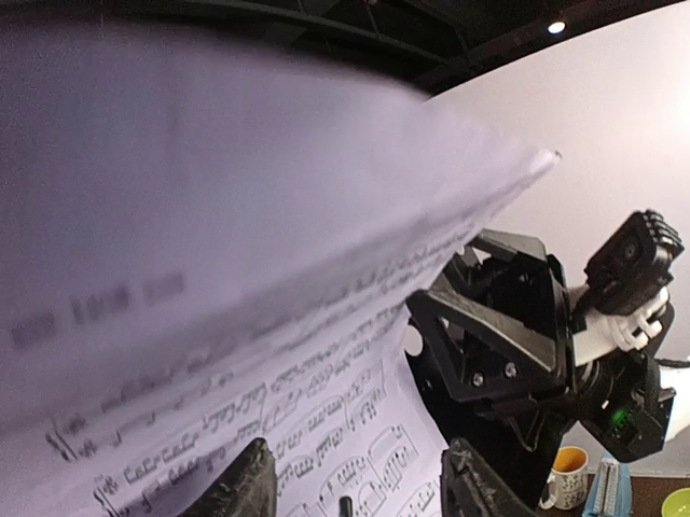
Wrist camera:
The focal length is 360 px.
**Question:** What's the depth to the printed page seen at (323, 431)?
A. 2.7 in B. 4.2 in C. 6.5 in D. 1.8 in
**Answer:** C

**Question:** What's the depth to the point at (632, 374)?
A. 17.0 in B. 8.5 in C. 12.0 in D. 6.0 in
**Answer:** B

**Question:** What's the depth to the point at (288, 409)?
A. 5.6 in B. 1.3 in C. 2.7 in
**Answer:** A

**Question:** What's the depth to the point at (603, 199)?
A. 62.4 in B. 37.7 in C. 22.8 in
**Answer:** C

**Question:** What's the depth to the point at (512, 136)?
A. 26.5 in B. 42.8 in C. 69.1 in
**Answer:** A

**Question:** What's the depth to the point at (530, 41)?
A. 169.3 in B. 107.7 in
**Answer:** B

